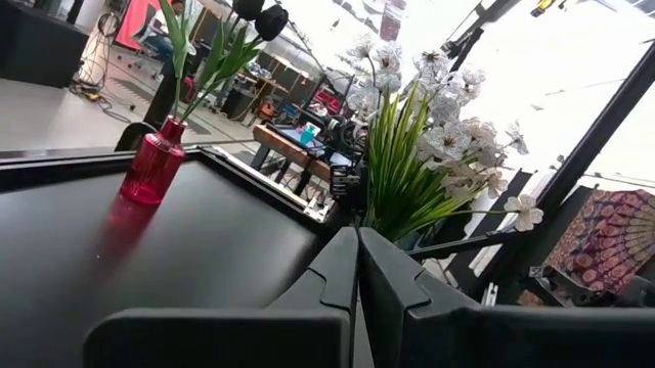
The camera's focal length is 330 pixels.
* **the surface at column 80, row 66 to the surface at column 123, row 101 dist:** 48 cm
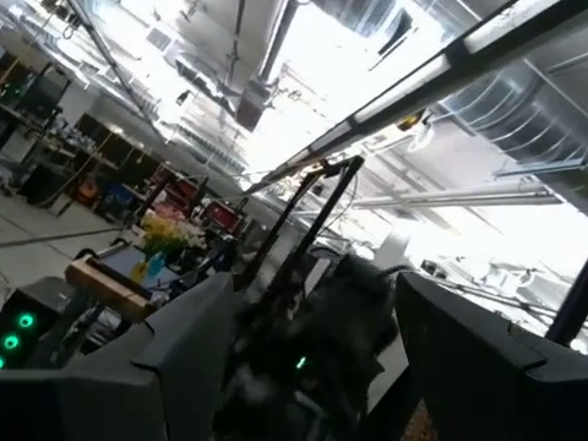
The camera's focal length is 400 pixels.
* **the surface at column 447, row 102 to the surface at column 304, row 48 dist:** 159 cm
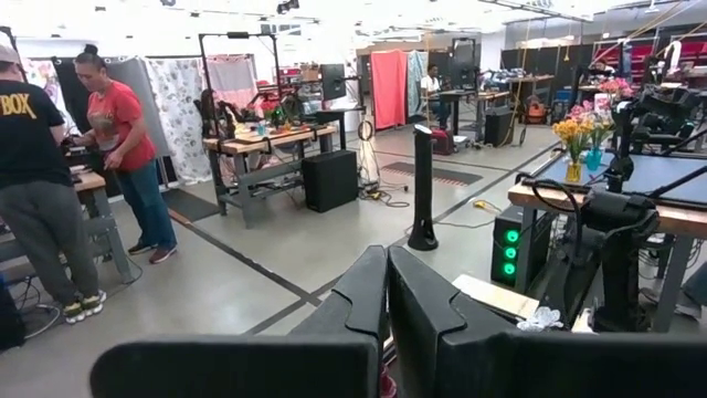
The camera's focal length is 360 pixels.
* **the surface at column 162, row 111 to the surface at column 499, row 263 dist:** 439 cm
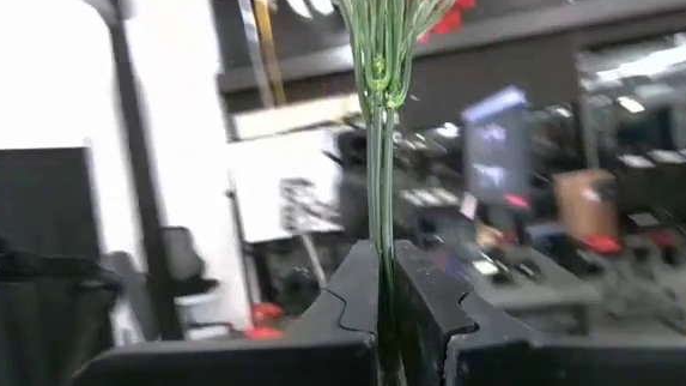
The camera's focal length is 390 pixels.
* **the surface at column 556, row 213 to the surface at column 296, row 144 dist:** 199 cm
